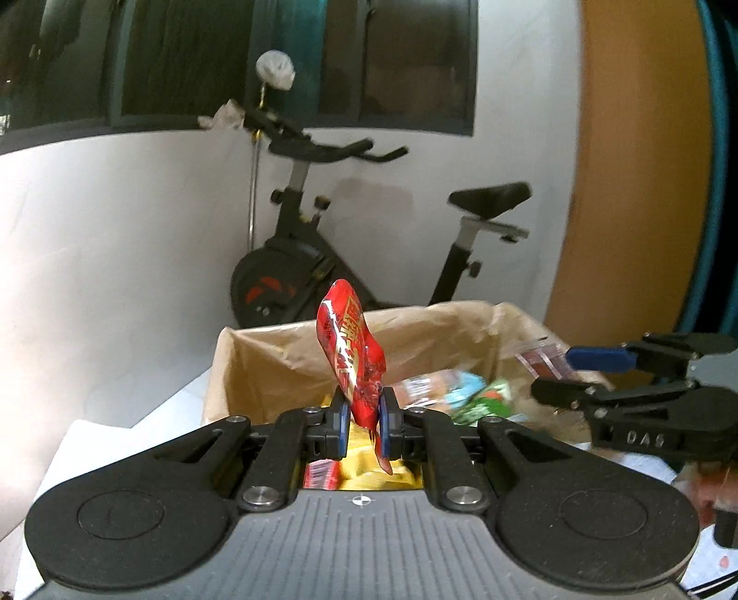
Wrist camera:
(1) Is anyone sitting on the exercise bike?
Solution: No, its seat is empty.
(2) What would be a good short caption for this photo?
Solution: Gripper holding a red packet over a box
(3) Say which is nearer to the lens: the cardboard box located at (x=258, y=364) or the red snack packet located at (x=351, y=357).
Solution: the red snack packet
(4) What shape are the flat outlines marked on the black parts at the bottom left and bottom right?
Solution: Round, like circles
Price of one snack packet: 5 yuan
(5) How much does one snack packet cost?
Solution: 5 yuan
